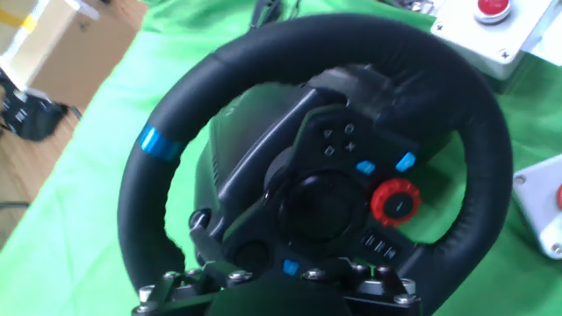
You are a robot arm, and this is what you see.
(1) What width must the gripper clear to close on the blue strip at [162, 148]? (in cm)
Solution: It measures about 1.3 cm.
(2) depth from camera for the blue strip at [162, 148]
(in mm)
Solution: Around 227 mm.
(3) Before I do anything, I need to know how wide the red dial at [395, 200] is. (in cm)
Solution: The red dial at [395, 200]: about 3.6 cm.
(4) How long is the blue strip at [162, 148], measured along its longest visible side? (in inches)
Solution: Around 1.0 in long.
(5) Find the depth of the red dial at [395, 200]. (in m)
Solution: The depth is 0.284 m.
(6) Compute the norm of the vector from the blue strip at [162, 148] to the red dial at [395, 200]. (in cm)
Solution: It's about 16.4 cm.
